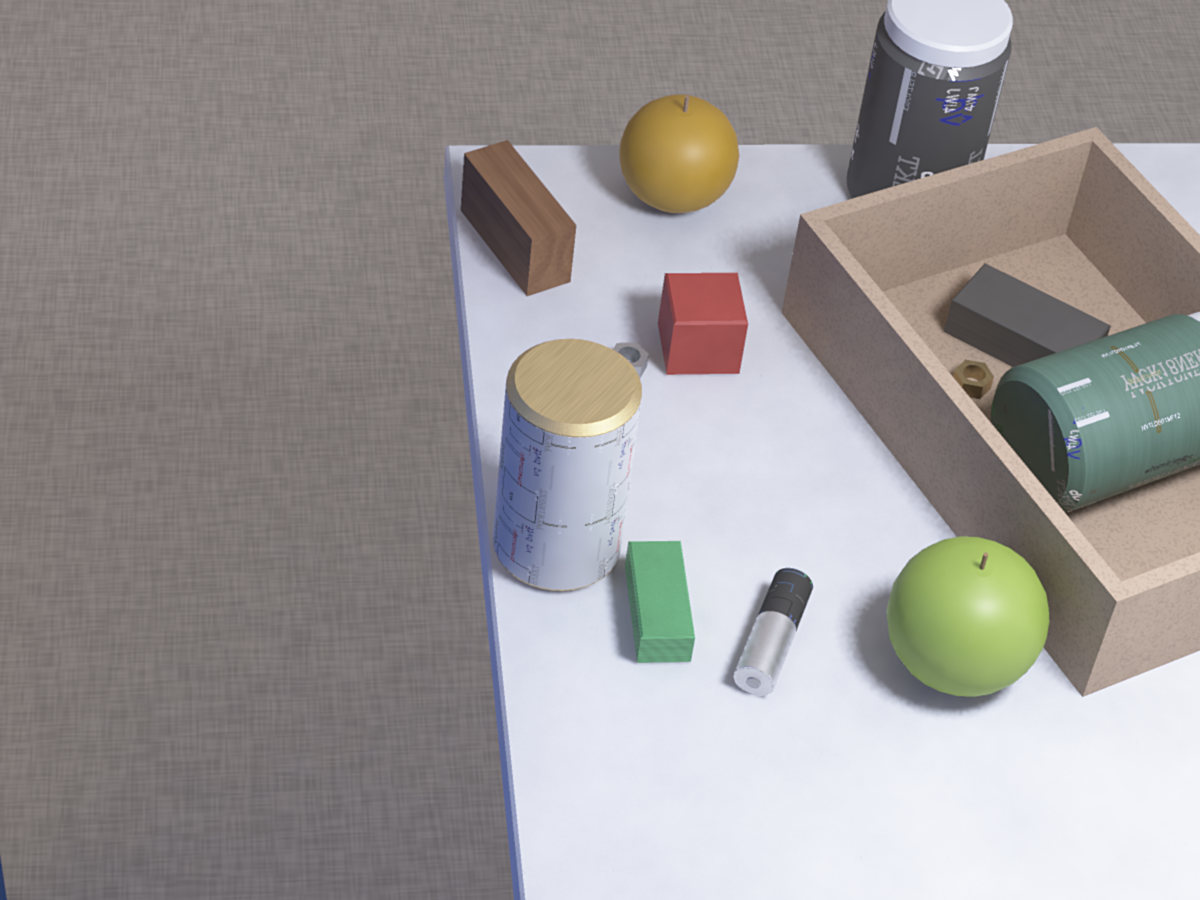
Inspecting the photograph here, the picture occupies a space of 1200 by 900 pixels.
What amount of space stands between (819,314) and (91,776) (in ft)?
3.31

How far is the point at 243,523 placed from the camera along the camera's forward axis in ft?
7.86

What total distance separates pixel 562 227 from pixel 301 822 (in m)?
0.89

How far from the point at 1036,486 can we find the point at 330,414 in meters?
1.31

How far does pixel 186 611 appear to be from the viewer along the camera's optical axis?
7.605ft

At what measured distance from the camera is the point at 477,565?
93.89 inches

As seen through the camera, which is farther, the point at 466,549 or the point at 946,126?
the point at 466,549

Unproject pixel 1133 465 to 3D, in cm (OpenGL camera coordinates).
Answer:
(27.6, -0.8, -133.2)

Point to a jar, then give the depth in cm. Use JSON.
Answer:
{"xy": [929, 90], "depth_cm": 143.8}

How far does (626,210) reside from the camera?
1.51 metres

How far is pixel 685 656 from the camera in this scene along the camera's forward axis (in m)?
1.28

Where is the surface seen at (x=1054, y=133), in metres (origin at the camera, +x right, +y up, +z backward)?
(0.511, 0.356, -2.894)

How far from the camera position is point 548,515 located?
1261 mm

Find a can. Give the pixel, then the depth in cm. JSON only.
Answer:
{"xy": [565, 463], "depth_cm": 123.3}

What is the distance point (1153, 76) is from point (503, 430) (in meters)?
1.91

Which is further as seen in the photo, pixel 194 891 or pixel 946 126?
pixel 194 891

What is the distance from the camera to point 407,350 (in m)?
2.57

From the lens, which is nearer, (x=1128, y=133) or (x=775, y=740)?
(x=775, y=740)

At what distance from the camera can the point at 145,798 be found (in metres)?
2.18
